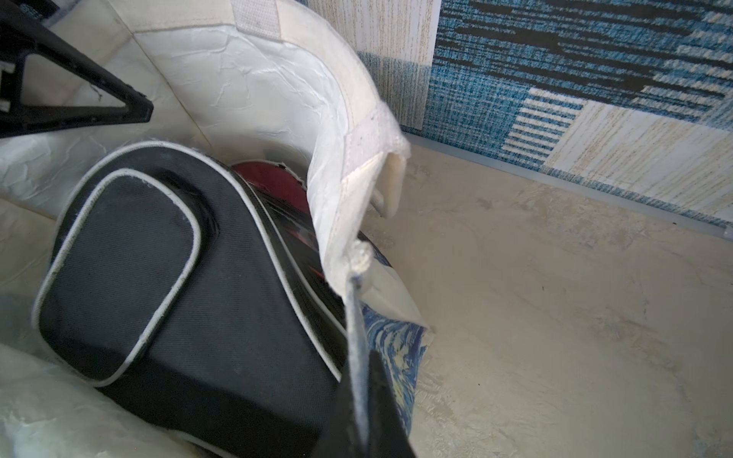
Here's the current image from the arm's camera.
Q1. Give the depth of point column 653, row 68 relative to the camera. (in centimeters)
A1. About 28.5 cm

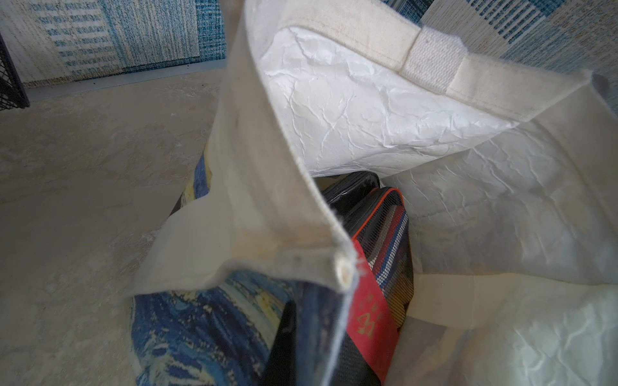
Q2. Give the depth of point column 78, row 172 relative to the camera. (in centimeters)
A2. About 26.6 cm

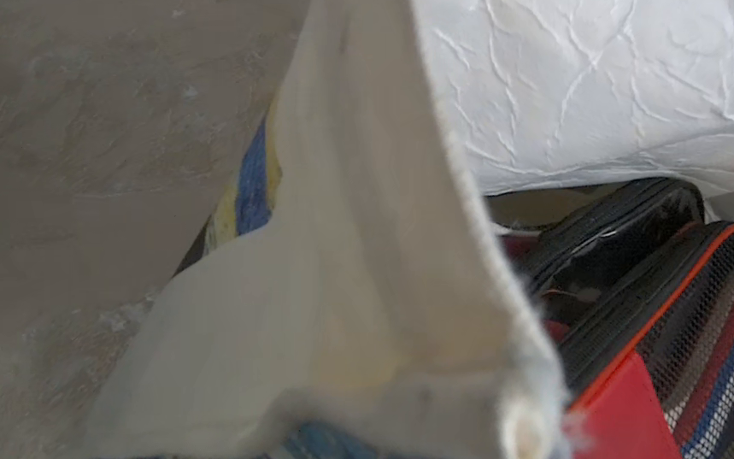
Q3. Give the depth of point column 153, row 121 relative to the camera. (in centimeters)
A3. About 34.6 cm

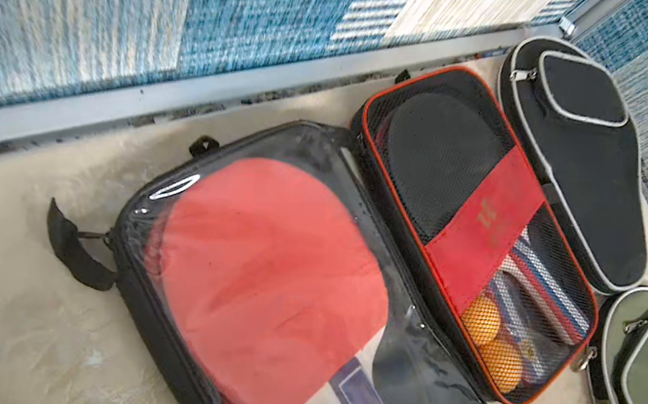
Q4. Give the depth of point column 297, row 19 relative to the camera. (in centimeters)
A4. About 39.6 cm

